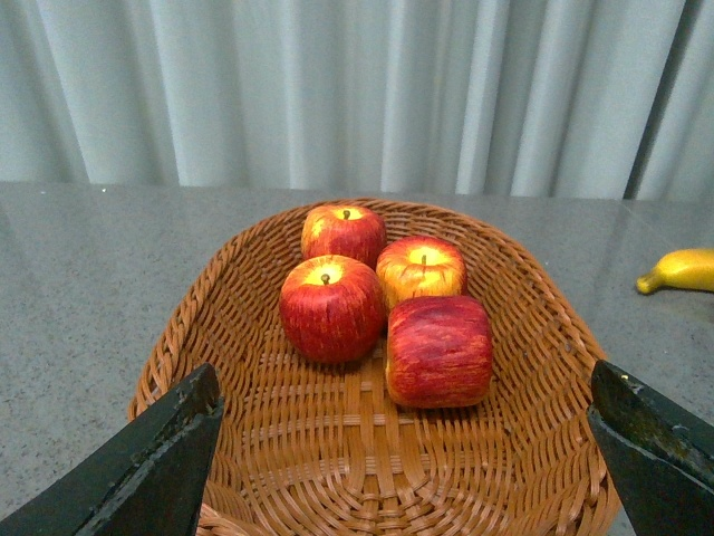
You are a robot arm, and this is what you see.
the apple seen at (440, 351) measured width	0.06 m.
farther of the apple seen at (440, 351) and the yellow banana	The yellow banana.
